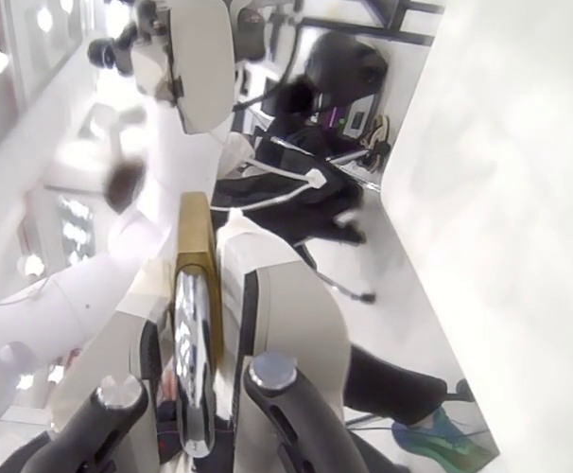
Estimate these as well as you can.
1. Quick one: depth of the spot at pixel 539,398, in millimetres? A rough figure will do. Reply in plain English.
About 288 millimeters.
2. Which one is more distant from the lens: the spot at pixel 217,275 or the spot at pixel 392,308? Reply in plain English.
The spot at pixel 392,308 lies farther out.
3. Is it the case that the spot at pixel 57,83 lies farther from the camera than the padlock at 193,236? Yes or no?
yes
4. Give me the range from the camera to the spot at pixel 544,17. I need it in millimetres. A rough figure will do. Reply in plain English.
333 millimeters from the camera.
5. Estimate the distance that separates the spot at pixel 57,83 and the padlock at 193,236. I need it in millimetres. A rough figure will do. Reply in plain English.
Close to 5804 millimeters.
